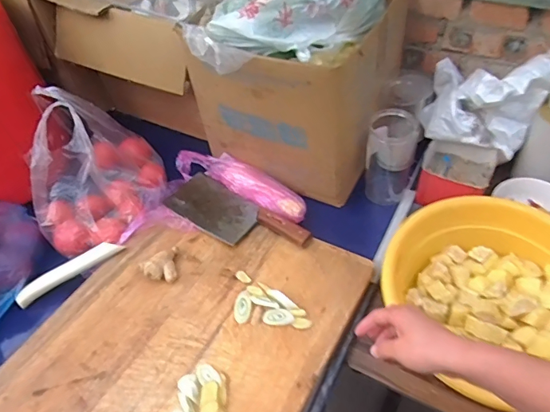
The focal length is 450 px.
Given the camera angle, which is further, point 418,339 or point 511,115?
point 511,115

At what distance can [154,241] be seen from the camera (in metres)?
0.867

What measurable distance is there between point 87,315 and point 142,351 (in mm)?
123

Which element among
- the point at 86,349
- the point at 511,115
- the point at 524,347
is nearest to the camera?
the point at 524,347

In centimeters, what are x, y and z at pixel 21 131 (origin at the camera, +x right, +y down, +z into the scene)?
(-50.2, -15.0, 92.4)

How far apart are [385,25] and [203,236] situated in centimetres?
49.7

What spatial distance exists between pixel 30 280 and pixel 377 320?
0.634m

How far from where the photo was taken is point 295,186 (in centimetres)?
90.2

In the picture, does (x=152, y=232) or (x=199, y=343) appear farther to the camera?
(x=152, y=232)

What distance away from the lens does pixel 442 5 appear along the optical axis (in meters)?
0.832

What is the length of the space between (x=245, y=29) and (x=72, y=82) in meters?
0.535

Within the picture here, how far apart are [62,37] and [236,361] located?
29.13 inches

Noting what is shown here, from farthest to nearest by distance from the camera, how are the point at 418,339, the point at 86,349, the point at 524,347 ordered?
1. the point at 86,349
2. the point at 524,347
3. the point at 418,339

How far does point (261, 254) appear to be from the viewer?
0.818 metres

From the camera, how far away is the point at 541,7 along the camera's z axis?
2.459ft

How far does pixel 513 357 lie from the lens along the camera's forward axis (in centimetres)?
41.1

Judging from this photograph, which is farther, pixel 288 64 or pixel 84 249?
pixel 84 249

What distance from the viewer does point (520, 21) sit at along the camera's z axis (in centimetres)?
77.8

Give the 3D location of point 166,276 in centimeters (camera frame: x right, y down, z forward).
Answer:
(-18.7, 12.1, 79.3)

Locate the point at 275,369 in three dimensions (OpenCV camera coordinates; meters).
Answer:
(0.002, 0.245, 0.677)

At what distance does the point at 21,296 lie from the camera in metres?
0.801

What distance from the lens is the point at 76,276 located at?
0.867 meters

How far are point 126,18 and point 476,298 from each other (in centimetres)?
79.5
